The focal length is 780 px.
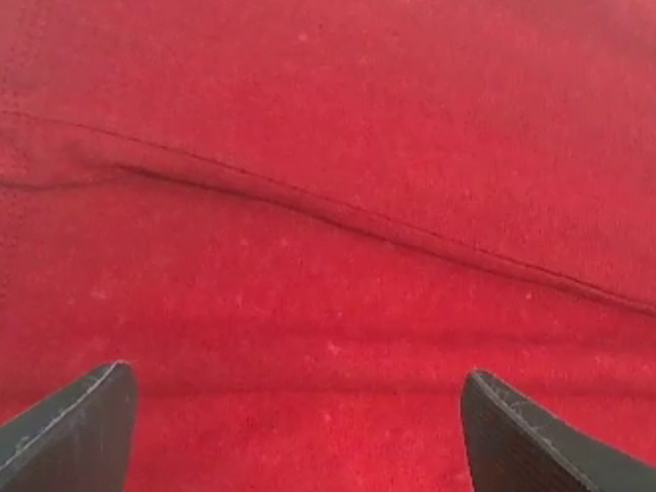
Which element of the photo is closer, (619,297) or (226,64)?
(226,64)

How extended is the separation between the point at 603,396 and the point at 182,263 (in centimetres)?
15.0

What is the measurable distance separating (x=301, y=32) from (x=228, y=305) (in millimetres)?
87

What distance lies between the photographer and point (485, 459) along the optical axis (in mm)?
129

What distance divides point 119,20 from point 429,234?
4.50 inches

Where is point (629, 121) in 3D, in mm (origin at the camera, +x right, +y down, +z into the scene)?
(101, -42, 267)

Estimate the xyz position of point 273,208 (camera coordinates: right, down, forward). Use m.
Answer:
(-0.017, -0.011, 0.242)

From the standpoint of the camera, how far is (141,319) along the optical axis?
23.3 centimetres

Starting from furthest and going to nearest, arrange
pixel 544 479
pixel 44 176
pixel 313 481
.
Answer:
pixel 313 481
pixel 44 176
pixel 544 479

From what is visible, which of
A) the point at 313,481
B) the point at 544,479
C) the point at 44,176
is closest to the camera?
the point at 544,479

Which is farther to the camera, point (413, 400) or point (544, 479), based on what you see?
point (413, 400)

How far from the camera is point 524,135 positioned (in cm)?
25.7

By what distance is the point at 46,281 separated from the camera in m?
0.227

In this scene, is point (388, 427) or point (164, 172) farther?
point (388, 427)

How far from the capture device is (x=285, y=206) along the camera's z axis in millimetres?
242

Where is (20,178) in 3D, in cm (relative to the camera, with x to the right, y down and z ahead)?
(-8.9, -1.9, 22.3)

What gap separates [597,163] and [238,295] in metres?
0.127

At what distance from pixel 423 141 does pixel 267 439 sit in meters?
0.107

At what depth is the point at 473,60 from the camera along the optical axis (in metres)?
0.254

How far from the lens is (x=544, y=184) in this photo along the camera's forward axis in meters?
0.258

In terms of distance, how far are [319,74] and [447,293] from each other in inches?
3.19

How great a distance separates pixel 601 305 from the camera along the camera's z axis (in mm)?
266

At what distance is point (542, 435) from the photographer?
0.105 meters
